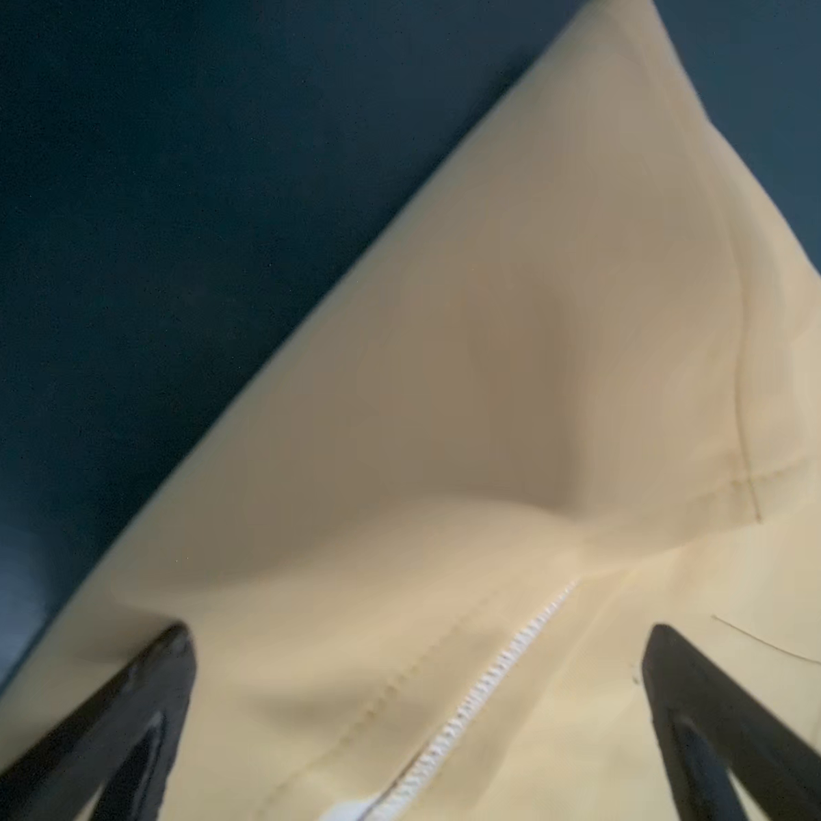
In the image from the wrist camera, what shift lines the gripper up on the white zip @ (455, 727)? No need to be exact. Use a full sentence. In the wrist camera view, aligning the jaws with the white zip @ (455, 727) takes a move of 1 centimeter right and 5 centimeters down.
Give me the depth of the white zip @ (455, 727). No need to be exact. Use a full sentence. The white zip @ (455, 727) lies at roughly 13 centimeters from the camera.
